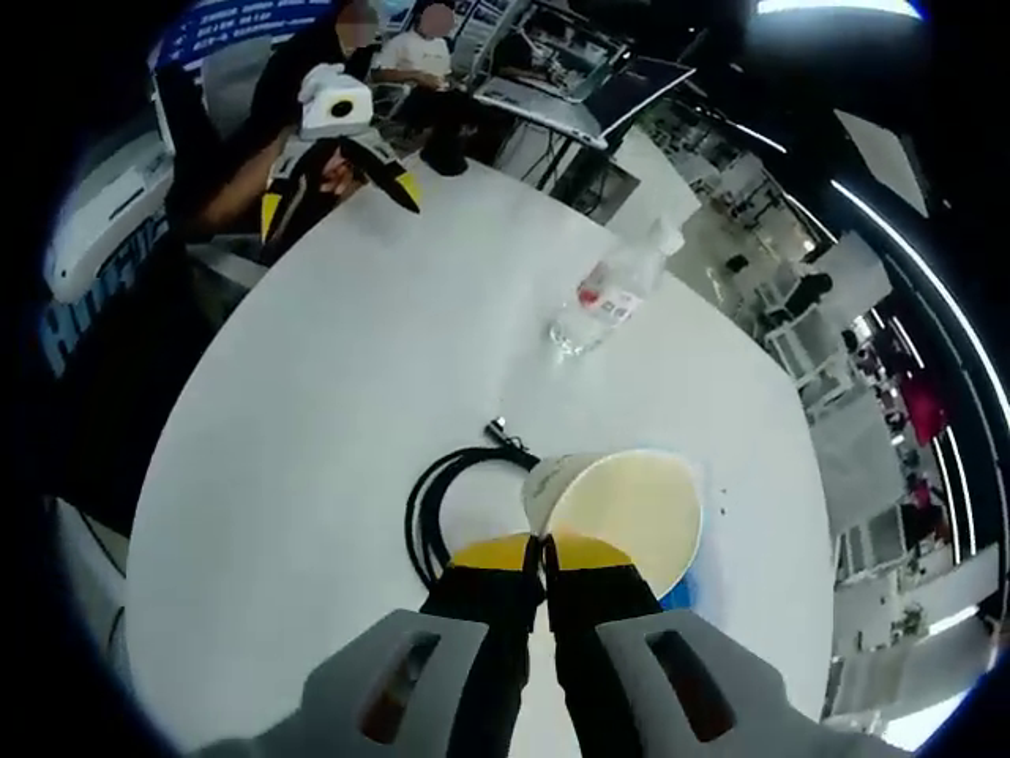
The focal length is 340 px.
The bottle has a width of 54 mm.
Out of the bottle and the paper cup, closest to the camera is the paper cup.
